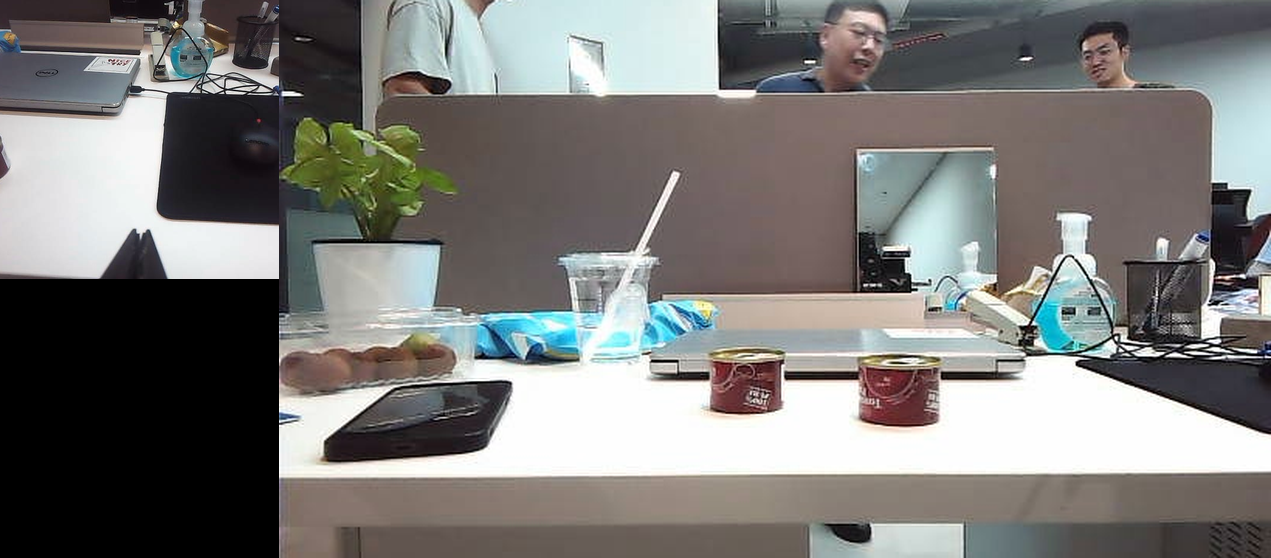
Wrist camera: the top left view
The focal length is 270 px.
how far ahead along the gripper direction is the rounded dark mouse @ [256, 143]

approx. 20.9 centimetres

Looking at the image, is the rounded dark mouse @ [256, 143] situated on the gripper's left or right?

right

